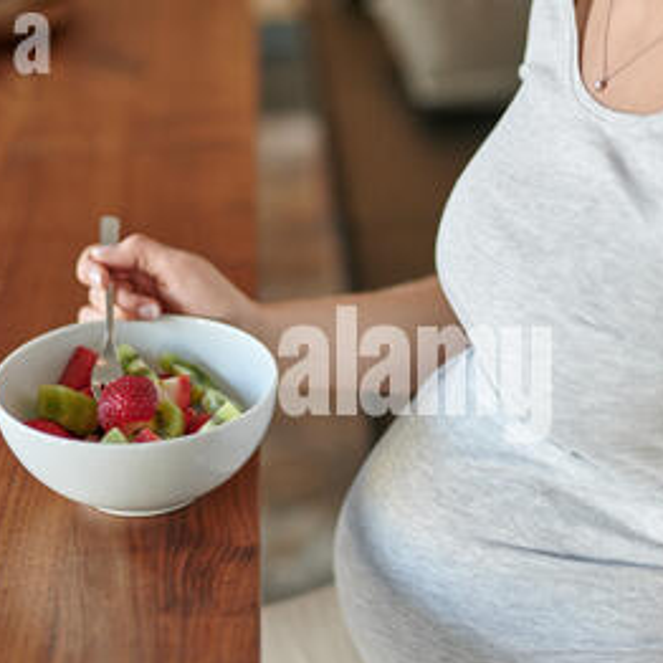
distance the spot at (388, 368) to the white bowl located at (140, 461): 12.8 in.
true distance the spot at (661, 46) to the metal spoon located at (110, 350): 14.0 in.
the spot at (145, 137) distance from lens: 61.5 in.
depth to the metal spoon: 43.6 in.
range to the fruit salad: 40.6 in.
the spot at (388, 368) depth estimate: 50.7 in.
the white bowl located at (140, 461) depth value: 39.0 in.
